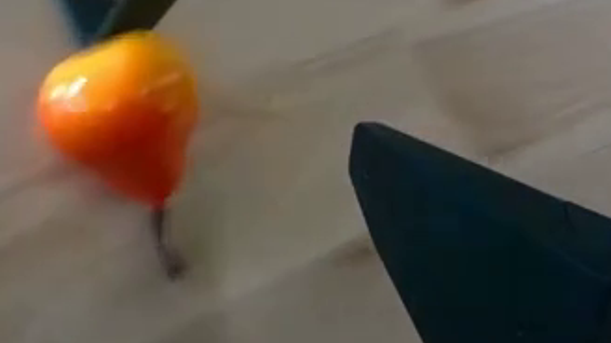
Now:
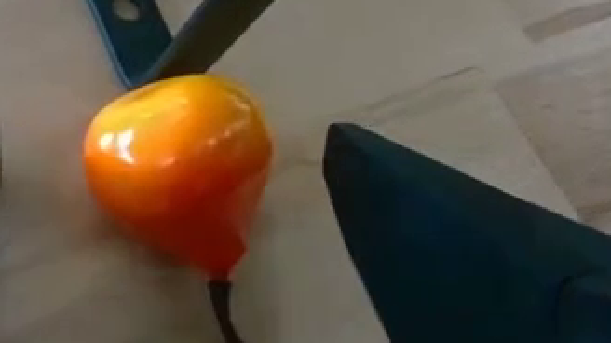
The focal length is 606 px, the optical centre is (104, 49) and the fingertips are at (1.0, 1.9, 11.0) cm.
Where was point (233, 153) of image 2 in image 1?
[166, 101]
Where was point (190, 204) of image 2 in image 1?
[129, 143]
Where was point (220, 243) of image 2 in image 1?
[156, 176]
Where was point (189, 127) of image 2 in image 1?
[126, 79]
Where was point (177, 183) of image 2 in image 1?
[118, 126]
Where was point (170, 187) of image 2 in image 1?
[112, 129]
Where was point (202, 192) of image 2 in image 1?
[138, 133]
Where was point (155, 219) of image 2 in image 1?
[101, 156]
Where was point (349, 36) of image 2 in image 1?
[283, 2]
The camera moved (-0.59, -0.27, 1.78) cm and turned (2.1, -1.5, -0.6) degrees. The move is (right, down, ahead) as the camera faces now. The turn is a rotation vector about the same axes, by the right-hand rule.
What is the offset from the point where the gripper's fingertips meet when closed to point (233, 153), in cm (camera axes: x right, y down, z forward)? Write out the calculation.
In image 1: (166, 101)
Lens distortion: small
Without the rotation = (166, 101) rotated by (-2.1, 1.5, 0.6) degrees = (182, 124)
Parallax in x = 182 - 233 = -51 px
Pixels from centre = 182 - 104 = 78 px
Depth = (focal length × move right - pixels from centre × move ahead) / parallax = (606 × (-0.59) - 78 × 1.78) / (-51) = (-357.54 - 138.84) / (-51) = -496.38 / (-51) = 9.7 cm
Right of the camera = (x - centre x) × depth / focal length = (233 - 104) × 9.7 / 606 = 2.1 cm
Down from the camera = (y - centre y) × depth / focal length = (153 - 49) × 9.7 / 606 = 1.7 cm
From the fingertips = (right, down, depth) - fingertips = (2.1, 1.7, 9.7) - (1.0, 1.9, 11.0) = (1.1, -0.2, -1.3) cm
Is that point where the fingertips would close? yes
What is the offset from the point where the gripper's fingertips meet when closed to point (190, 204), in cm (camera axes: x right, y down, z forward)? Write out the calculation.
In image 1: (129, 143)
Lens distortion: small
Without the rotation = (129, 143) rotated by (-2.1, 1.5, 0.6) degrees = (144, 166)
Parallax in x = 144 - 190 = -46 px
Pixels from centre = 144 - 104 = 40 px
Depth = (focal length × move right - pixels from centre × move ahead) / parallax = (606 × (-0.59) - 40 × 1.78) / (-46) = (-357.54 - 71.2) / (-46) = -428.74 / (-46) = 9.3 cm
Right of the camera = (x - centre x) × depth / focal length = (190 - 104) × 9.3 / 606 = 1.3 cm
Down from the camera = (y - centre y) × depth / focal length = (204 - 49) × 9.3 / 606 = 2.4 cm
From the fingertips = (right, down, depth) - fingertips = (1.3, 2.4, 9.3) - (1.0, 1.9, 11.0) = (0.3, 0.5, -1.7) cm
Is that point where the fingertips would close? yes
